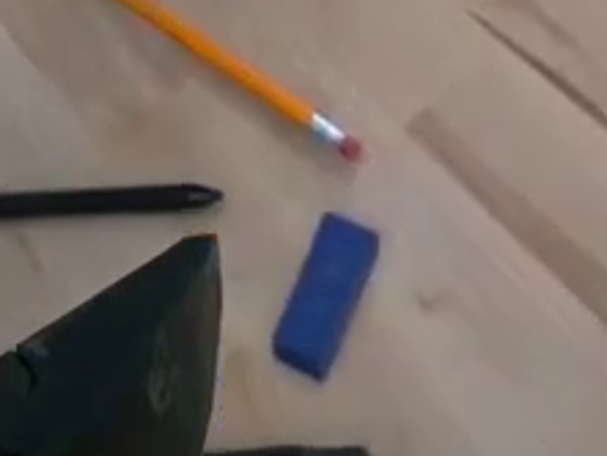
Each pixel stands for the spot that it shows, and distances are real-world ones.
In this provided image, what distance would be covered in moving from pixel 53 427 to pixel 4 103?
0.33 m

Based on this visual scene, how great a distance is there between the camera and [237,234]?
0.31 meters

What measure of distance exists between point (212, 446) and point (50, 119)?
0.15 meters

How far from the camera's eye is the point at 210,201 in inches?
12.47

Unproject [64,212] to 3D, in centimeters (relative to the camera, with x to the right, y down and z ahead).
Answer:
(-8.9, -0.6, 34.2)

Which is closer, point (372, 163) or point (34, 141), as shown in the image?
point (372, 163)

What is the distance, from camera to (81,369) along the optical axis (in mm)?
74

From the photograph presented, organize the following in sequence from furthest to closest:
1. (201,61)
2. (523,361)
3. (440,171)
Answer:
(201,61), (440,171), (523,361)

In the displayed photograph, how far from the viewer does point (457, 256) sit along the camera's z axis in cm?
28.1

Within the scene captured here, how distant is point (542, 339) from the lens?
0.27 m

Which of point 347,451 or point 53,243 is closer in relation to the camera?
point 347,451

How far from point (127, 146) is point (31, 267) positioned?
0.06 m

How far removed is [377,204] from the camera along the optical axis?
29.5 centimetres

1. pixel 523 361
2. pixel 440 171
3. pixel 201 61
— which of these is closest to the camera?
pixel 523 361

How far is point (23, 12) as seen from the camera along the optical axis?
37.9 centimetres

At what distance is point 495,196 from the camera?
0.28 m

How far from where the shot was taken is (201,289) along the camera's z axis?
95 mm

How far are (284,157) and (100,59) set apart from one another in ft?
0.31

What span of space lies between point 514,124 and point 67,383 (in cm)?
23.2

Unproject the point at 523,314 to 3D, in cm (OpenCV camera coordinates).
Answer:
(6.6, 2.5, 26.9)

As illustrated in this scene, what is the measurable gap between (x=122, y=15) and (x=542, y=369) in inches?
8.34

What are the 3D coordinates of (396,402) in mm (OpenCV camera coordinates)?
(29, 52, 279)
